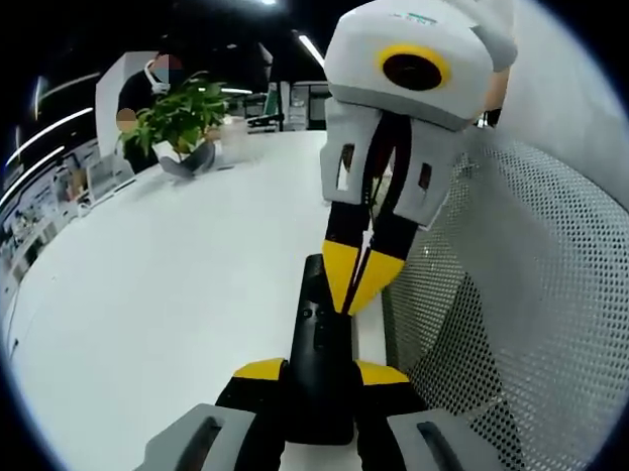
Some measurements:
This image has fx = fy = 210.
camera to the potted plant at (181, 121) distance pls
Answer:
Approximately 45.6 cm.
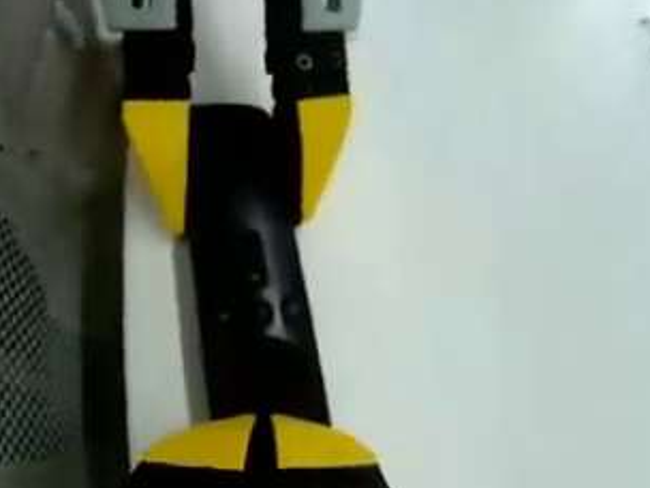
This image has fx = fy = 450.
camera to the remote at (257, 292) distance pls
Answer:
Approximately 14.0 cm.
